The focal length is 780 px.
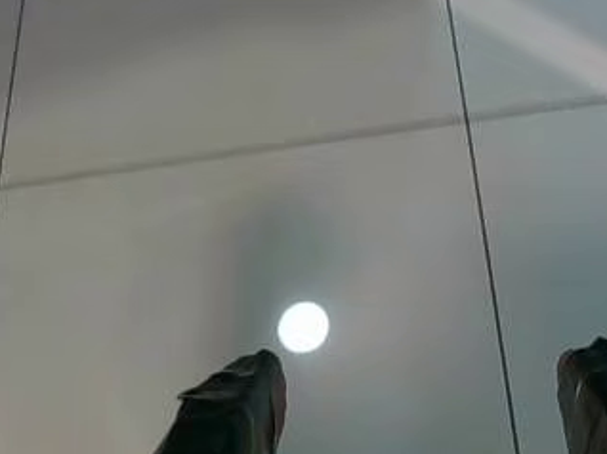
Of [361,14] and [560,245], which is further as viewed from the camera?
[361,14]

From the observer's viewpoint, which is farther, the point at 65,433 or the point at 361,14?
the point at 361,14

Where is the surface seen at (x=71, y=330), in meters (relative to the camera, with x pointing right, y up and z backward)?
(-0.246, -0.112, -0.835)

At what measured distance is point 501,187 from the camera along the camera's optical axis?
0.809 m

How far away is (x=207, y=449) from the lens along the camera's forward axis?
7.5 centimetres

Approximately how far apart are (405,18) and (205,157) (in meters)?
0.285

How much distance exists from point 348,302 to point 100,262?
28.1 centimetres

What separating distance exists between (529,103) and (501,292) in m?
0.221

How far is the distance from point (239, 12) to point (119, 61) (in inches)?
6.28

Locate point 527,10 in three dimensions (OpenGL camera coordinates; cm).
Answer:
(25.8, 24.7, -89.5)

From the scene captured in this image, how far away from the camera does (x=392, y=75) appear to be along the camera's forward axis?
2.921 feet

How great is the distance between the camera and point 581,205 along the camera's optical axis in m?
0.789

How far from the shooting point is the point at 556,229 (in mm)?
782

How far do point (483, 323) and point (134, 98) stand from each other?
49.3 centimetres

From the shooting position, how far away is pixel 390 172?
33.00 inches

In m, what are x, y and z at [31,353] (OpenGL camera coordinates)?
(-0.289, -0.136, -0.834)

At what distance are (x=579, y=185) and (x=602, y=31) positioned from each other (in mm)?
193

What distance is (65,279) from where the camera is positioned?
86.4 cm

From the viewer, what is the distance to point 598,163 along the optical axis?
2.639 feet

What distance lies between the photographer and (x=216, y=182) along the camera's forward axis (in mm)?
876
